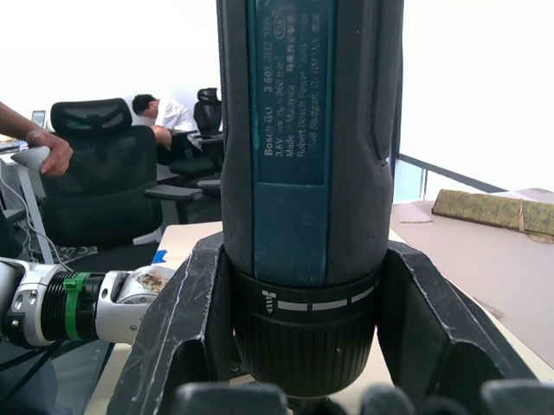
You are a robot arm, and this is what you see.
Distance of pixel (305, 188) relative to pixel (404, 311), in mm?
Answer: About 33 millimetres.
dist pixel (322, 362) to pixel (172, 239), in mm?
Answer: About 541 millimetres.
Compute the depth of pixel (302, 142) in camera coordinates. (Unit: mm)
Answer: About 61 millimetres.
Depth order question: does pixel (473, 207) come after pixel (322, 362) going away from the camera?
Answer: Yes.
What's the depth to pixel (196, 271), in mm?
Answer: About 70 millimetres.
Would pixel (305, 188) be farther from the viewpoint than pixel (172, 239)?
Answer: No.
